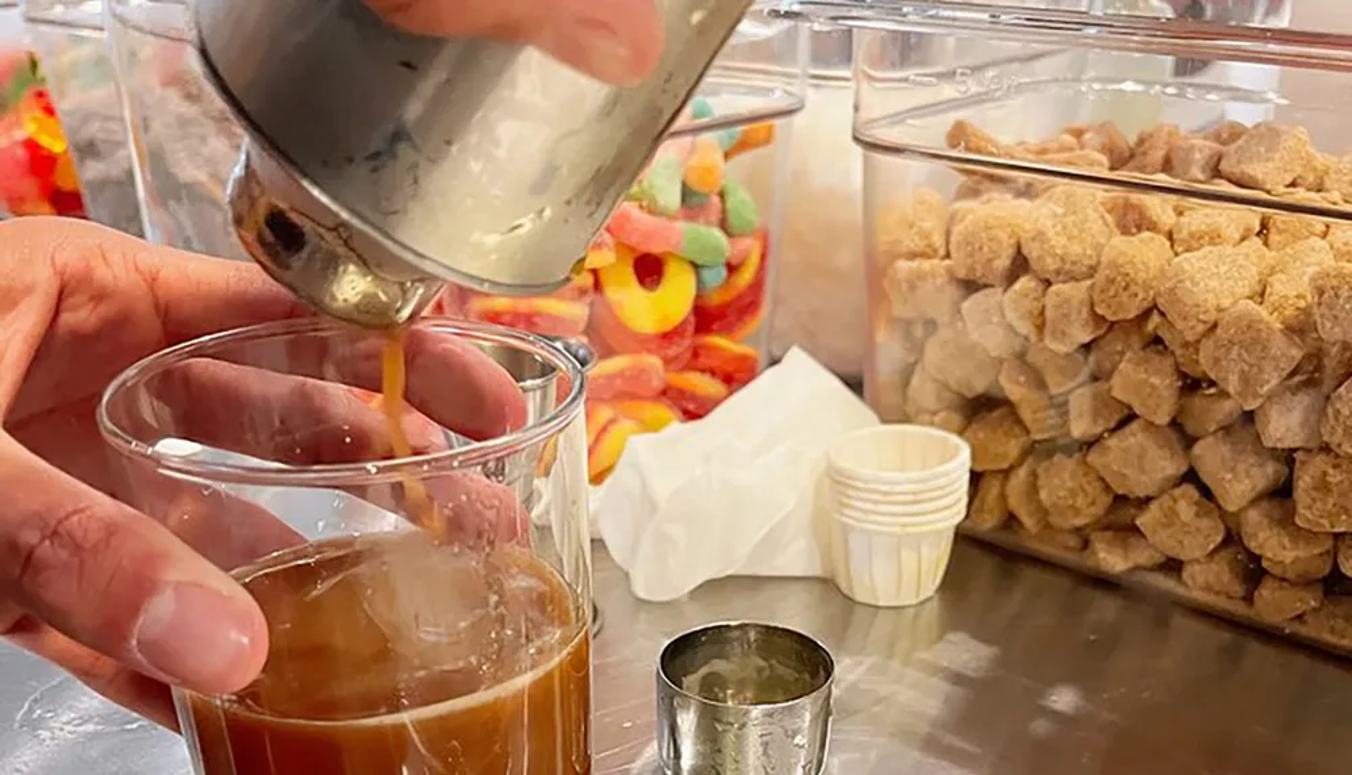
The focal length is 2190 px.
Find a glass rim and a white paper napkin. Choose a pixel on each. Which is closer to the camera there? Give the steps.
Glass rim: pixel (341, 471), depth ≈ 42.6 cm
White paper napkin: pixel (732, 486), depth ≈ 62.8 cm
Comparison: 42.6 < 62.8
Answer: glass rim
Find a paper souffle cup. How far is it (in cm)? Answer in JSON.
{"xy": [898, 456], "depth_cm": 64.3}
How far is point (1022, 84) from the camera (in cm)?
66.1
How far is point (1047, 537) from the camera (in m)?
0.64
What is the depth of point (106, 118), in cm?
79.4
